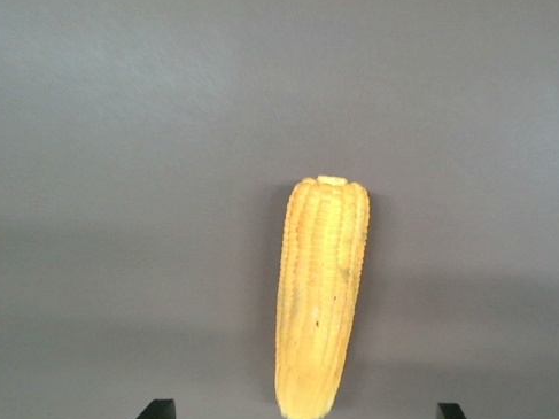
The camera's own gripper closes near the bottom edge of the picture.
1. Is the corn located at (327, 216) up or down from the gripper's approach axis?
up
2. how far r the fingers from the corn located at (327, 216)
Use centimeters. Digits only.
12.2
